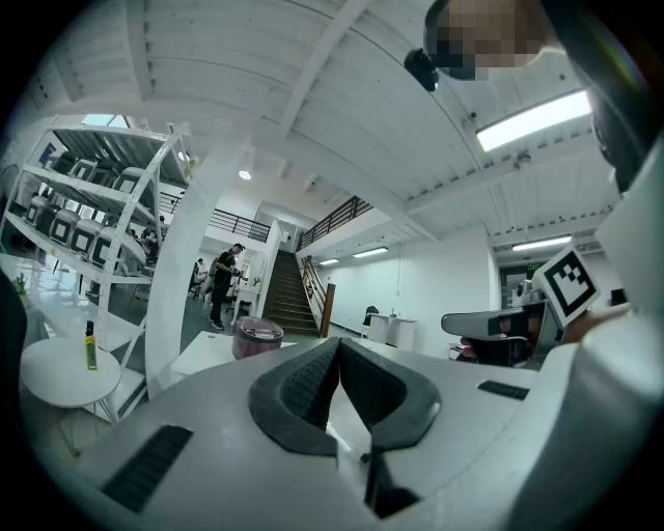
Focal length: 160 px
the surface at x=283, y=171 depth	6521 millimeters.
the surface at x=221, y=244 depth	5869 millimeters.
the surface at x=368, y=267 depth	4611 millimeters.
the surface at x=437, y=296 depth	2695 millimeters.
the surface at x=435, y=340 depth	2455 millimeters.
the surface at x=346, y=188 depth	1991 millimeters.
